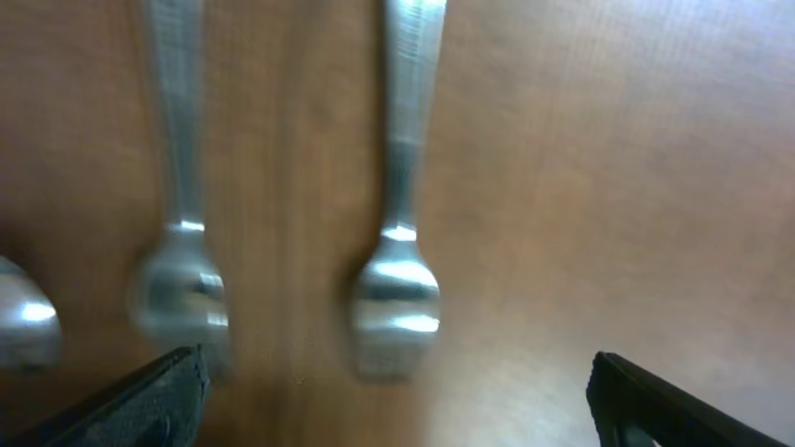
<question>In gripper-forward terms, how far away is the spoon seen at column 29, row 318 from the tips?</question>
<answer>0.045 metres</answer>
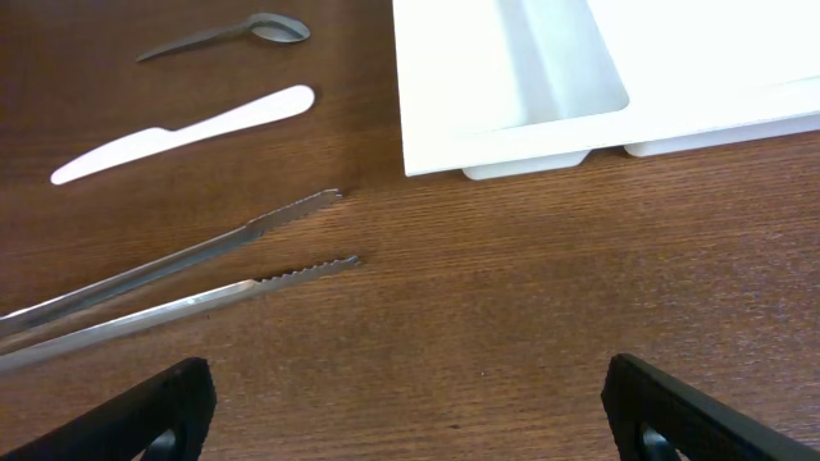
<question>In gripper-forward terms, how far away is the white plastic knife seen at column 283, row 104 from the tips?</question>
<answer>0.193 metres</answer>
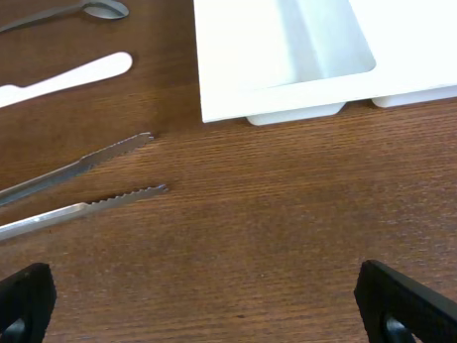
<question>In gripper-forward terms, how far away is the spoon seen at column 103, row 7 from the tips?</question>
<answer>0.251 metres</answer>
